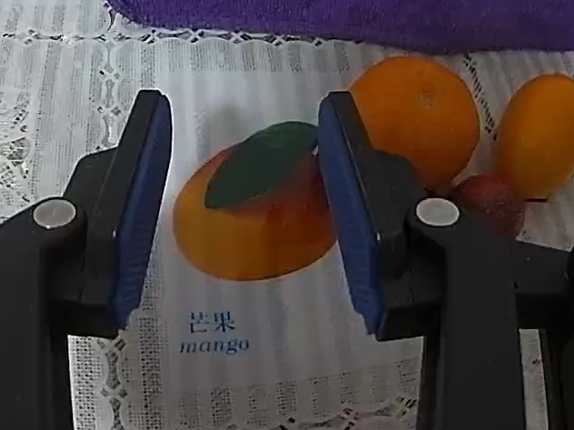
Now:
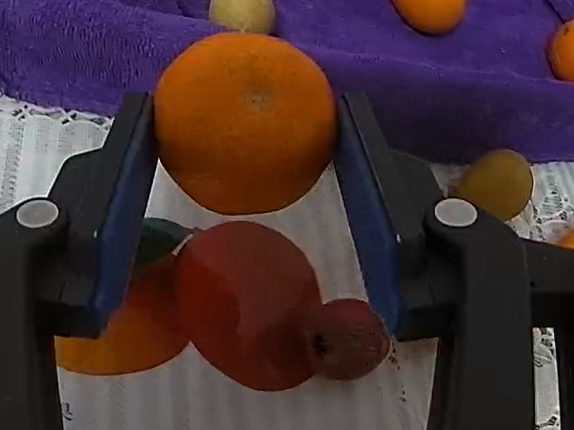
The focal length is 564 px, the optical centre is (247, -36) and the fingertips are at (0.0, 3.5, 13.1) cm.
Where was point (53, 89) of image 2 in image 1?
[178, 10]
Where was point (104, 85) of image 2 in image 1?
[229, 0]
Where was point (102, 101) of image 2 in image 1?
[228, 16]
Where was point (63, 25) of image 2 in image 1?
out of view
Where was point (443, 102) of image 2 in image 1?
out of view
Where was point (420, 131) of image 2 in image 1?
[523, 21]
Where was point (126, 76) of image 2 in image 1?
out of view
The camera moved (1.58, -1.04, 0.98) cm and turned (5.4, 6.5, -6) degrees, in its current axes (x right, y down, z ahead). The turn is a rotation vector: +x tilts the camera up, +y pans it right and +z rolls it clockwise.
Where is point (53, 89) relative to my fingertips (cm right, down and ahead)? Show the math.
In image 1: (178, 10)
Lens distortion: too large to triangulate
Estimated depth ≈ 16.0 cm
Right of the camera ≈ -5.9 cm
Down from the camera ≈ 3.8 cm
From the fingertips = (right, down, depth) − fingertips = (-5.9, 3.8, 16.0) − (0.0, 3.5, 13.1) = (-5.9, 0.3, 2.9) cm
Between the fingers? no
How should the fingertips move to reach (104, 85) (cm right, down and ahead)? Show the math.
In image 1: (229, 0)
Lens distortion: too large to triangulate
Estimated depth ≈ 16.1 cm
Right of the camera ≈ -4.3 cm
Down from the camera ≈ 3.6 cm
From the fingertips = (right, down, depth) − fingertips = (-4.3, 3.6, 16.1) − (0.0, 3.5, 13.1) = (-4.3, 0.1, 3.0) cm
Between the fingers? no
